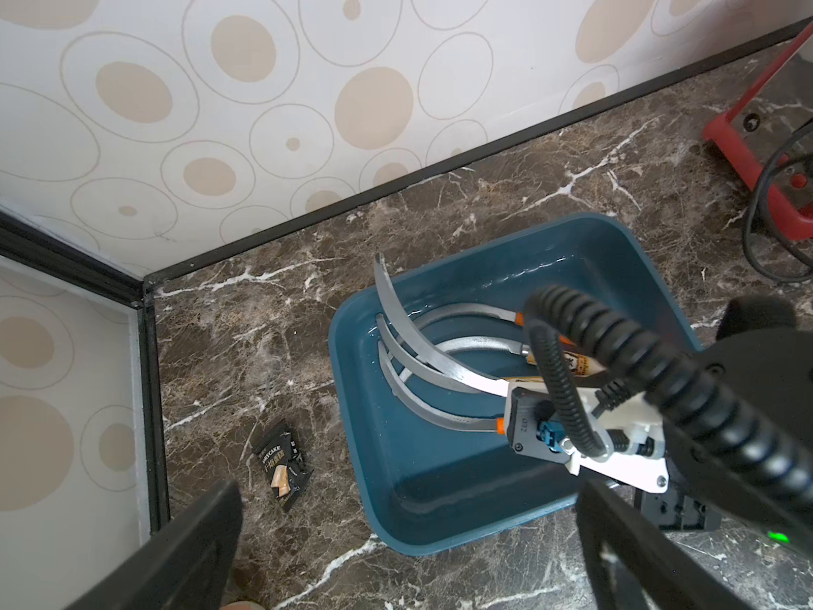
Which way to the dark teal storage box @ (449, 488) from the tool tip, left or right? -> Right
Is the small black packet @ (280, 456) sitting left or right of the fingertips? -> Left
Teleop check — nudging the hand 48cm forward, would it still be short of the small black packet @ (280, 456)? Write 1 for yes and 0 for no. -> 0
